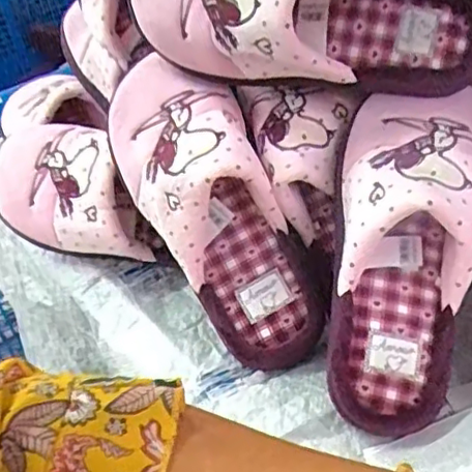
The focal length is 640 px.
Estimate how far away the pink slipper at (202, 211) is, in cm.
44.9
